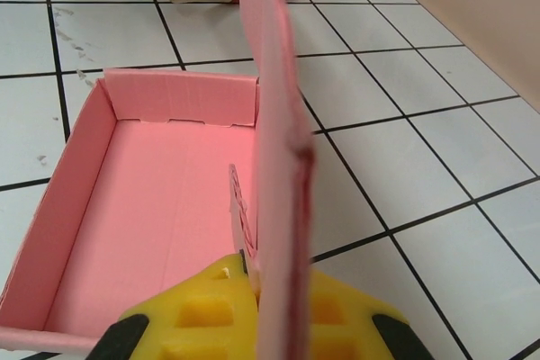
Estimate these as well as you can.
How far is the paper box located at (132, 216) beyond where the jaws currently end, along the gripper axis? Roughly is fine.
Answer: 0.10 metres.
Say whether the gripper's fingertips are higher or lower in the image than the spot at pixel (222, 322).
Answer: Higher.
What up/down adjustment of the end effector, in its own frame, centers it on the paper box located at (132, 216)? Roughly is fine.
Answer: Down by 0.06 metres.
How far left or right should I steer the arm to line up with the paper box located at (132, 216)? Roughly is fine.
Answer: Left by 0.07 metres.
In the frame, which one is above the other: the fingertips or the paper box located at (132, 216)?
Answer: The paper box located at (132, 216).
